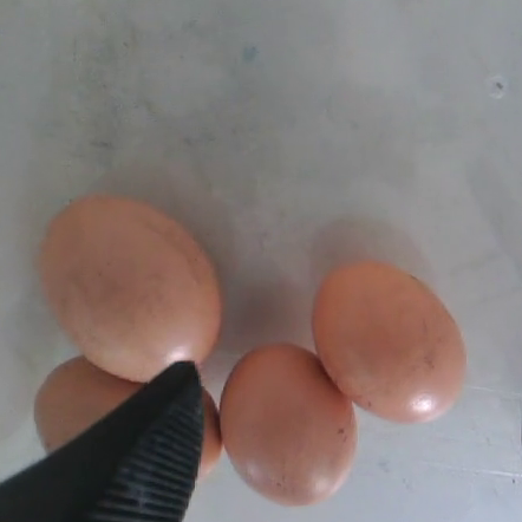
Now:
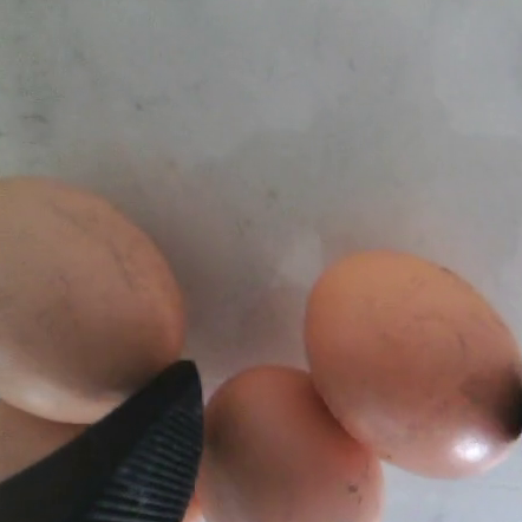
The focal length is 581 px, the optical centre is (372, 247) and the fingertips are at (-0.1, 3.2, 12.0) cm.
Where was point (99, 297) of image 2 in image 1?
[177, 289]
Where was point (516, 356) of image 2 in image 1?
[460, 337]
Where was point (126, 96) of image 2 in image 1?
[180, 134]
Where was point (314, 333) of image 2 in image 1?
[320, 319]
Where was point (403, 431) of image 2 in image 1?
[381, 389]
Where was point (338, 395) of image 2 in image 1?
[336, 363]
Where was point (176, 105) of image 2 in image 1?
[219, 144]
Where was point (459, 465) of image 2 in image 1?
[417, 413]
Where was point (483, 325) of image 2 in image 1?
[439, 317]
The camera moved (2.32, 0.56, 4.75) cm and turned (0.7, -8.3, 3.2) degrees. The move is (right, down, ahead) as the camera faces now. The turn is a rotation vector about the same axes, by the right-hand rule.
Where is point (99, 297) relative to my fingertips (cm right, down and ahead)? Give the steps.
Same point in image 1: (177, 289)
Lens distortion: small
With the camera's turn undone = (177, 289) rotated by (-0.7, 8.3, -3.2) degrees = (269, 303)
Disparity in x = 269 − 99 = 170 px
Pixels from centre = 269 − 372 = -103 px
Depth = (focal length × move right − pixels from centre × move ahead) ÷ disparity = (581 × 2.32 − (-103) × 4.75) ÷ 170 = (1347.92 − (-489.25)) ÷ 170 = 1837.17 ÷ 170 = 10.8 cm
Right of the camera = (x − centre x) × depth ÷ focal length = (99 − 372) × 10.8 ÷ 581 = -5.1 cm
Down from the camera = (y − centre y) × depth ÷ focal length = (297 − 247) × 10.8 ÷ 581 = 0.9 cm
From the fingertips = (right, down, depth) − fingertips = (-5.1, 0.9, 10.8) − (-0.1, 3.2, 12.0) = (-5.0, -2.3, -1.2) cm
If I closed now, would that point be between the fingertips? no
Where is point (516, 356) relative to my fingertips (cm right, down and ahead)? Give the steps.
Same point in image 1: (460, 337)
Lens distortion: small
With the camera's turn undone = (460, 337) rotated by (-0.7, 8.3, -3.2) degrees = (554, 340)
Disparity in x = 554 − 516 = 38 px
Pixels from centre = 554 − 372 = 182 px
Depth = (focal length × move right − pixels from centre × move ahead) ÷ disparity = (581 × 2.32 − 182 × 4.75) ÷ 38 = (1347.92 − 864.5) ÷ 38 = 483.42 ÷ 38 = 12.7 cm
Right of the camera = (x − centre x) × depth ÷ focal length = (516 − 372) × 12.7 ÷ 581 = 3.1 cm
Down from the camera = (y − centre y) × depth ÷ focal length = (356 − 247) × 12.7 ÷ 581 = 2.4 cm
From the fingertips = (right, down, depth) − fingertips = (3.1, 2.4, 12.7) − (-0.1, 3.2, 12.0) = (3.2, -0.8, 0.7) cm
If I closed now, would that point be between the fingertips? maybe
